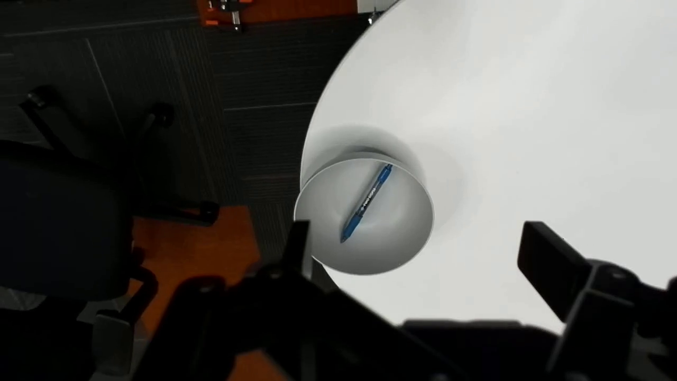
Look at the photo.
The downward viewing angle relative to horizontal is 60 degrees.
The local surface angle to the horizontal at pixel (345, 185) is 4 degrees.
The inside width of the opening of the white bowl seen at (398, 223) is 16.3 centimetres.
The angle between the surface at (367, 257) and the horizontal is 75 degrees.
